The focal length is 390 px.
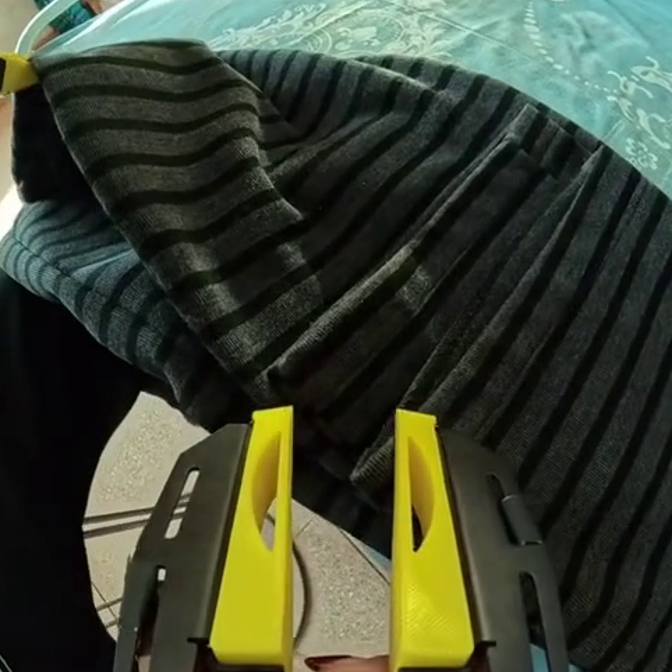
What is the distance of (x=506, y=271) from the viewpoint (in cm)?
19.2

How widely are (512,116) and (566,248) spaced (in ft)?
0.337

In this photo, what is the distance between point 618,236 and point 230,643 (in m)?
0.254

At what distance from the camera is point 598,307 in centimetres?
17.8

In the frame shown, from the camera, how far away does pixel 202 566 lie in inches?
2.50

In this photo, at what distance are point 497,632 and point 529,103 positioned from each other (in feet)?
0.956

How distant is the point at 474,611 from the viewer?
0.181 feet

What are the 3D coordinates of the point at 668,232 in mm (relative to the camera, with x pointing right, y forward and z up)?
(196, 184, 75)

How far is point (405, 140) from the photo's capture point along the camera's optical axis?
0.774 feet

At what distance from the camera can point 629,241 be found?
18.8cm

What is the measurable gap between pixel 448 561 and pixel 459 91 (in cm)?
28.1

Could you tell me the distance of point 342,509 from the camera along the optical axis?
0.173 metres

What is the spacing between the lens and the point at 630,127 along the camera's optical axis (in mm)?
267

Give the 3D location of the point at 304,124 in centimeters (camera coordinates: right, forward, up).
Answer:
(-2.3, 26.8, 15.4)

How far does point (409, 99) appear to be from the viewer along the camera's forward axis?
0.244 meters

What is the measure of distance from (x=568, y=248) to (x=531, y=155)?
0.068m

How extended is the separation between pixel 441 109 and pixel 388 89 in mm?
41

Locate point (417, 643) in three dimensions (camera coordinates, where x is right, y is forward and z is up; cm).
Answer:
(1.4, 5.0, -5.0)
